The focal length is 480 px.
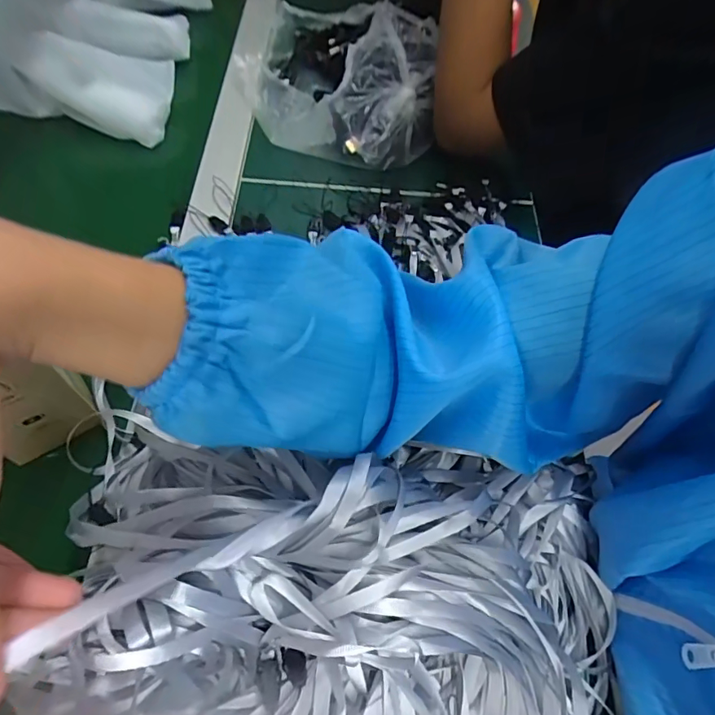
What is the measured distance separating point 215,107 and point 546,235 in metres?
0.384

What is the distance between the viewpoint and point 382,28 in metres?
0.480

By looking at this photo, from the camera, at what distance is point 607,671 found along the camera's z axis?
0.265 m

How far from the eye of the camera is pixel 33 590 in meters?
0.165

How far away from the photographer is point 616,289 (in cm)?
21.7

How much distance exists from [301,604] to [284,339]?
5.31 inches

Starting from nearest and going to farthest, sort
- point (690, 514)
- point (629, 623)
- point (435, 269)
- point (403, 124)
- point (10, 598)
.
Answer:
point (10, 598)
point (690, 514)
point (629, 623)
point (435, 269)
point (403, 124)

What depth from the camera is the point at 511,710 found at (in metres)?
0.242

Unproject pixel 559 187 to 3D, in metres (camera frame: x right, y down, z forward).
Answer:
(0.198, -0.165, 0.476)

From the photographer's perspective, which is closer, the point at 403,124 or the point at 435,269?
the point at 435,269

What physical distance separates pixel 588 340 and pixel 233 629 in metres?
0.224

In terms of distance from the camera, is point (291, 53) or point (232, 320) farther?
point (291, 53)

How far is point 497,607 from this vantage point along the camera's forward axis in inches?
9.52

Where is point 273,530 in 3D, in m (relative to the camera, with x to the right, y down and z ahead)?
(-0.039, 0.081, 0.218)

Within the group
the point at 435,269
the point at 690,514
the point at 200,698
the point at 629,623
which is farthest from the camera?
the point at 435,269

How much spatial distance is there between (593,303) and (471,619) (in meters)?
0.167

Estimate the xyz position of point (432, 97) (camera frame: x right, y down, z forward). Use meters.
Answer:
(0.077, -0.266, 0.507)

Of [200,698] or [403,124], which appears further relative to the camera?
[403,124]

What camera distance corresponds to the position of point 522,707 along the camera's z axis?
0.242 meters

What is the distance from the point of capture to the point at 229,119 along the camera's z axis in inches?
20.80

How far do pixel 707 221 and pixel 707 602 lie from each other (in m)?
0.172

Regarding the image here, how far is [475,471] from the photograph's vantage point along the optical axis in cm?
31.1

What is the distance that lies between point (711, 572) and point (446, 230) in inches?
12.64
